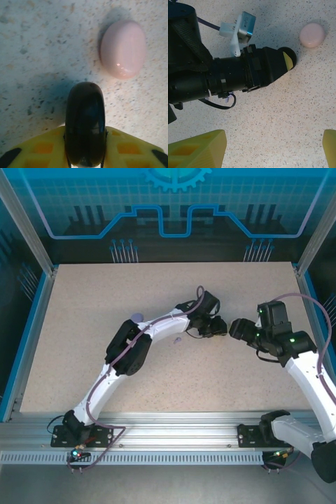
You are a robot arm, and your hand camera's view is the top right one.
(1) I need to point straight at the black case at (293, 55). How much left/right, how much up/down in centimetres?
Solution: Right by 4.1cm and up by 0.4cm.
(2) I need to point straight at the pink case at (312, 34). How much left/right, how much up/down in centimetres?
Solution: Right by 7.6cm and up by 4.4cm.
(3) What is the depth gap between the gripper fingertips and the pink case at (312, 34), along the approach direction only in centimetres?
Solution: 21.0cm.
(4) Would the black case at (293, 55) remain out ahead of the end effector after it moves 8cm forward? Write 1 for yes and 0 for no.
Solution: 1
